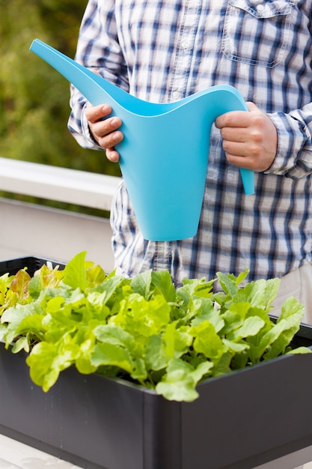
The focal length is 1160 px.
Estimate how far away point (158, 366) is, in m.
1.595
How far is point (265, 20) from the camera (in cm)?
210.2
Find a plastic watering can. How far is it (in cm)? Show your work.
Location: (158, 147)
Opposite edges: (37, 39), (200, 210)
Size in pixels = √((200 - 37)² + (210 - 39)²) = 236 px
Actual size ≈ 39.4 cm
Distance from the camera = focal length · actual size / size in pixels = 1160 · 39.4 / 236 = 193.7 cm
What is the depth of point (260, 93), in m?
2.122
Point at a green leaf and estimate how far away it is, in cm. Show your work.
Location: (182, 380)
Opposite edges: (159, 393), (210, 362)
Size in pixels = √((210 - 159)² + (393 - 362)²) = 60 px
Actual size ≈ 7.9 cm
Distance from the camera = focal length · actual size / size in pixels = 1160 · 7.9 / 60 = 152.7 cm
